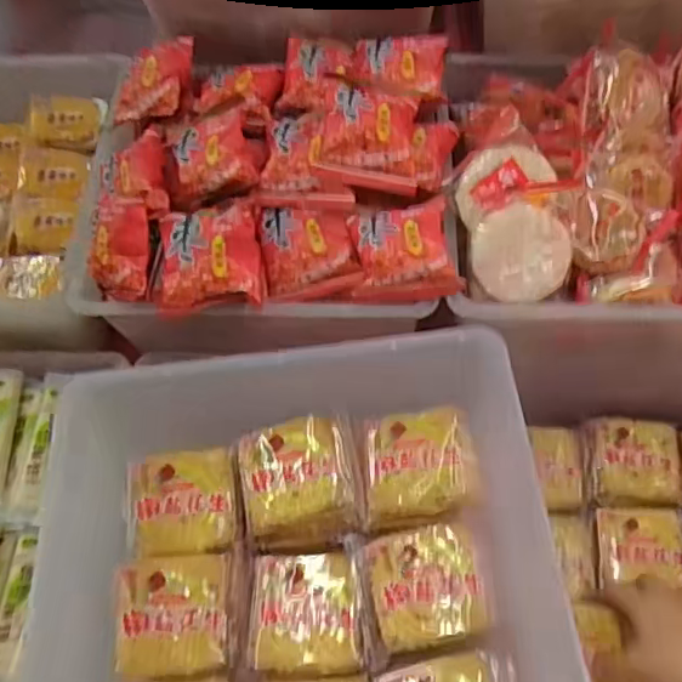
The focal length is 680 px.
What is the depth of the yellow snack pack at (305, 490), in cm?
47.3
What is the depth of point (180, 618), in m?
0.430
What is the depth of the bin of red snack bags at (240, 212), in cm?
58.4
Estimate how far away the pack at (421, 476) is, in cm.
47.0
